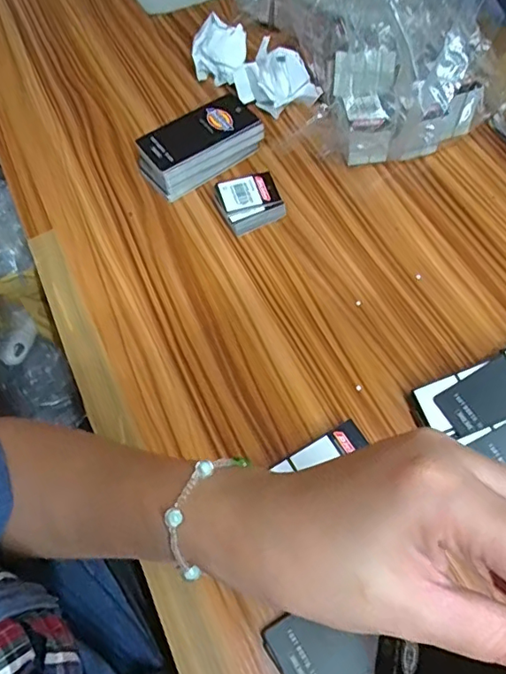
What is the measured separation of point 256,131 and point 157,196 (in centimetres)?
11.2

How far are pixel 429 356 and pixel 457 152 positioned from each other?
22.8 cm

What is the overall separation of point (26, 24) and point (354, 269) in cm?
55.5

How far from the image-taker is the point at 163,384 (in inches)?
15.89

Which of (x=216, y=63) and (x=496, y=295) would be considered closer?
(x=496, y=295)

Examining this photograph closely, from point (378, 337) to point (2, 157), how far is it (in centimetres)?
42.9

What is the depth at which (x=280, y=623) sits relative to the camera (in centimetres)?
31.7

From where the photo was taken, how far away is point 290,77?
533 millimetres

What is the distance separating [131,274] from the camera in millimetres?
452

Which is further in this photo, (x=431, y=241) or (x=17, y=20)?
(x=17, y=20)

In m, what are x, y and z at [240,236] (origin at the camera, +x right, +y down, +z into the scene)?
(-0.012, -0.091, 0.469)

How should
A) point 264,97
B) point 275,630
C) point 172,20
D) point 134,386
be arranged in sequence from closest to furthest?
point 275,630
point 134,386
point 264,97
point 172,20

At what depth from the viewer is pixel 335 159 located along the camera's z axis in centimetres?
50.5

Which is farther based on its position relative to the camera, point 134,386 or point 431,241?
point 431,241

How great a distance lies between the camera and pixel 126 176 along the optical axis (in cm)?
50.7

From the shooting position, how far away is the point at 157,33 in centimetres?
61.8

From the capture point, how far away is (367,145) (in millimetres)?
494

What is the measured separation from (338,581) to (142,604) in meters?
0.293

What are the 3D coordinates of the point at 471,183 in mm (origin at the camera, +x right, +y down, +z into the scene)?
(210, -147, 497)

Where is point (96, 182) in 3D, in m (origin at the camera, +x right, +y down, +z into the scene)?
(-0.153, -0.151, 0.507)

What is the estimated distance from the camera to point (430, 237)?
0.471 m

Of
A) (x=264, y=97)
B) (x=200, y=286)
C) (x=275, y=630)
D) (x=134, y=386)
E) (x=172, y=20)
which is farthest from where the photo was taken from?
(x=172, y=20)

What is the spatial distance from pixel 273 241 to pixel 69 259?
183mm
